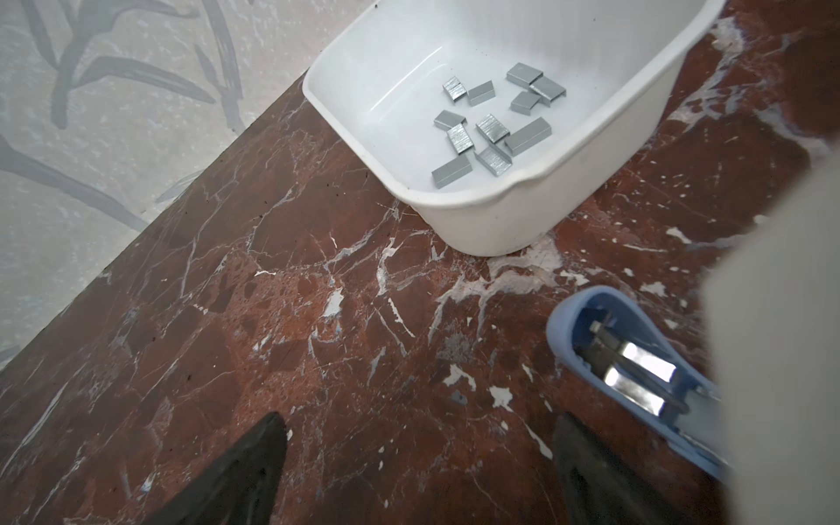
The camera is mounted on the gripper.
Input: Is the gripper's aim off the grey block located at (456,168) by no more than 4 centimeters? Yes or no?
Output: No.
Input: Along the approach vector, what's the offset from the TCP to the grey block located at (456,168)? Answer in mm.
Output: Roughly 149 millimeters.
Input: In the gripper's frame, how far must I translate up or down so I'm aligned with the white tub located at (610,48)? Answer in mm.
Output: 115 millimeters up.
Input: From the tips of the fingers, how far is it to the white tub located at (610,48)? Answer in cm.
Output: Approximately 21.8 centimeters.
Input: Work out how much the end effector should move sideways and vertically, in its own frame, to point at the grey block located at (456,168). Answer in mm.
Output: 29 millimeters to the right, 49 millimeters up.
